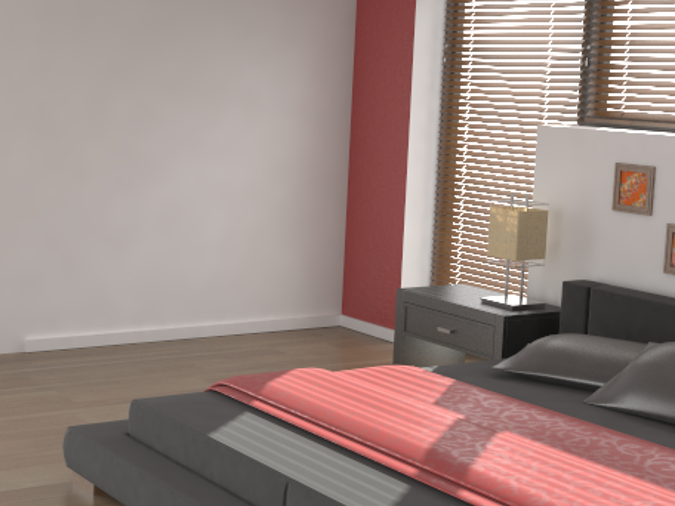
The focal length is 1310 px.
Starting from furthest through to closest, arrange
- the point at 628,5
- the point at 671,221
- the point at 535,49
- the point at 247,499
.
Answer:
the point at 535,49 → the point at 628,5 → the point at 671,221 → the point at 247,499

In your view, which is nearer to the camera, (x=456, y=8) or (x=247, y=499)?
(x=247, y=499)

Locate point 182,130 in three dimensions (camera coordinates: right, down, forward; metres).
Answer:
(-0.78, -0.62, 6.60)

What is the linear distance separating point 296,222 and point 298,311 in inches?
19.3

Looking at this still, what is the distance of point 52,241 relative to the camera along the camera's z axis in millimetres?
6260

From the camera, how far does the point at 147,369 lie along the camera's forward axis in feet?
19.9

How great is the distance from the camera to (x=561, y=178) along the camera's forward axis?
5872 millimetres

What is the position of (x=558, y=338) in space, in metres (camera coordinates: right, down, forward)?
(0.81, 0.31, 5.01)

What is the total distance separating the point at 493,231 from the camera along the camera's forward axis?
579 cm

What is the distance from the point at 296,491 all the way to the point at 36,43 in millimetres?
3274

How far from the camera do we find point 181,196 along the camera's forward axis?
6653 millimetres

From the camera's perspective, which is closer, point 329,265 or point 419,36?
point 419,36

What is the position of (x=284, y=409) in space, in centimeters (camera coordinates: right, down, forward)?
(-17, 49, 418)

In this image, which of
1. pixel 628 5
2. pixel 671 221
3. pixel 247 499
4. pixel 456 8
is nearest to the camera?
pixel 247 499

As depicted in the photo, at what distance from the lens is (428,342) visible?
6.21 m

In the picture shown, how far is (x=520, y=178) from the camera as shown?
649 centimetres

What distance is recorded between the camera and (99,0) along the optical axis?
20.4 feet

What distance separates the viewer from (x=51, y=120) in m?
6.17

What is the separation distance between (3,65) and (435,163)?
2326mm

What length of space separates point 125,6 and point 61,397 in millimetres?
2010

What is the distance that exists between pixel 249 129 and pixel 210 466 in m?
3.22

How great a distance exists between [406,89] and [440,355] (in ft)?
4.77

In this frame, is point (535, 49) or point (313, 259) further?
point (313, 259)
